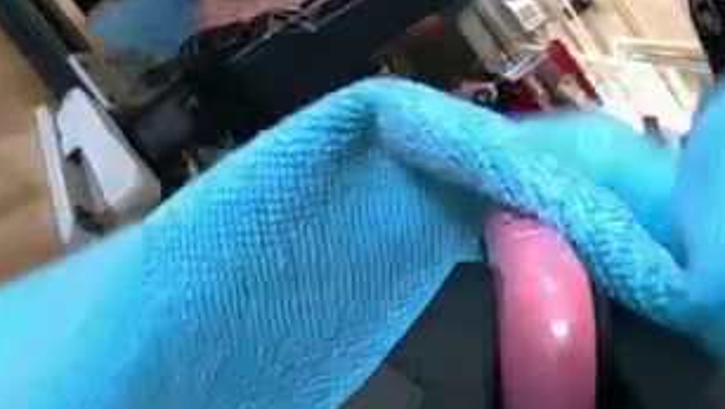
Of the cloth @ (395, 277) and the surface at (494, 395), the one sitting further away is the cloth @ (395, 277).
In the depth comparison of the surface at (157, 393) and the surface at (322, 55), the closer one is the surface at (157, 393).
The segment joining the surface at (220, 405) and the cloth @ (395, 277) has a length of 0.03 m.
